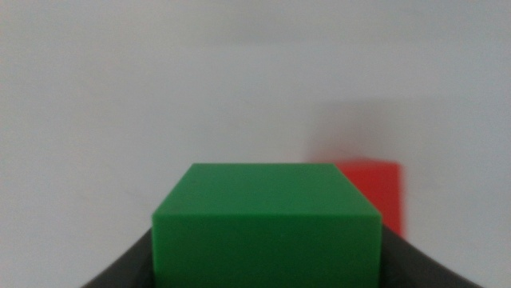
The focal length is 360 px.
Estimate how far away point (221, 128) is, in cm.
26.1
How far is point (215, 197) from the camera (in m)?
0.10
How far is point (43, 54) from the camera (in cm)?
24.9
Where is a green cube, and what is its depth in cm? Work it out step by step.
Pixel: (263, 225)
Edges: (152, 225), (381, 225)
Size in pixels = 381 - 152 = 229 px
Physical size ≈ 5.6 cm
Depth = focal length · physical size / size in pixels = 360 · 5.6 / 229 = 8.8 cm
